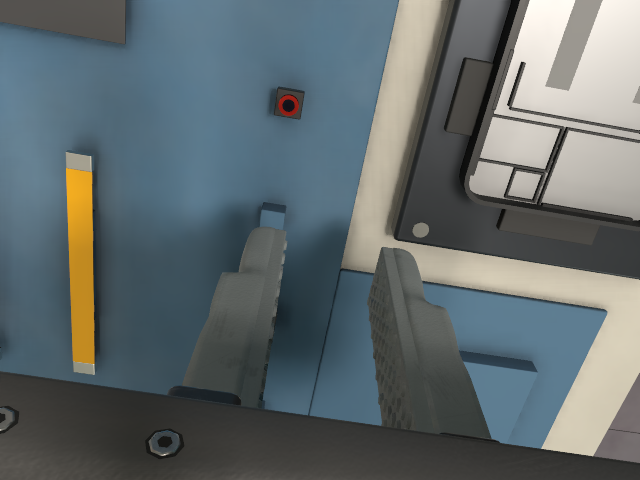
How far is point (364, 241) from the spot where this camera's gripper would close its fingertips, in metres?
0.05

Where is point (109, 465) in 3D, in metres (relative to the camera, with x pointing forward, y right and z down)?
(0.064, -0.025, 0.027)

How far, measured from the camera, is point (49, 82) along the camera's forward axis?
18.6cm

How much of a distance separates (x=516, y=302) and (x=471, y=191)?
6.2 centimetres

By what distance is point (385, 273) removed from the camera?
0.485 ft

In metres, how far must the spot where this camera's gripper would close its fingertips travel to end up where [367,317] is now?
0.07

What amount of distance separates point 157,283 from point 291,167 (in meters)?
0.07

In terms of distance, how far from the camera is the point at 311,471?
0.224 feet

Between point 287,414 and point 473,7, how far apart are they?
0.468 feet

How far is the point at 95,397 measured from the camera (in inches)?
2.87

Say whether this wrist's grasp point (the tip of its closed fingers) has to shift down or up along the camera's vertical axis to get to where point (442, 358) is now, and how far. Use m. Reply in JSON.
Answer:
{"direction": "down", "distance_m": 0.017}

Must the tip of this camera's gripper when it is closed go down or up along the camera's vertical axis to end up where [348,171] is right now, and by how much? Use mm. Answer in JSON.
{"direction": "up", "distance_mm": 33}

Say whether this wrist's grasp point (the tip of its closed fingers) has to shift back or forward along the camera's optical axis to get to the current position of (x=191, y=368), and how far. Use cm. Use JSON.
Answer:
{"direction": "back", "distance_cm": 6.5}

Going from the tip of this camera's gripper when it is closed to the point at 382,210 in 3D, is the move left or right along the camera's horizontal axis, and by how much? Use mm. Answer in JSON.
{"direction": "right", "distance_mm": 22}

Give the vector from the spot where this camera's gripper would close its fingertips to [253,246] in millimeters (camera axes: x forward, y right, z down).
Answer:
(-19, -21, -6)

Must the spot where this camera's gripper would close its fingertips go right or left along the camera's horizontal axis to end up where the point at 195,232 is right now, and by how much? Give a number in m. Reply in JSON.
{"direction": "left", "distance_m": 0.051}

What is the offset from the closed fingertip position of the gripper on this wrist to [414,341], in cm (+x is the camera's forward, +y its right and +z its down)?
(-4.5, 1.8, 1.5)

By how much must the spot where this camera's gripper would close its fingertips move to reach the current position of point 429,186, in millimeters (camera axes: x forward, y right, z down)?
(28, 37, -27)

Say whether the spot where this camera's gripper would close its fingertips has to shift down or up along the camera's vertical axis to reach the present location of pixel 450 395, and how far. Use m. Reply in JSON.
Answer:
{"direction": "down", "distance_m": 0.022}

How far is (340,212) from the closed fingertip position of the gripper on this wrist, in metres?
0.05
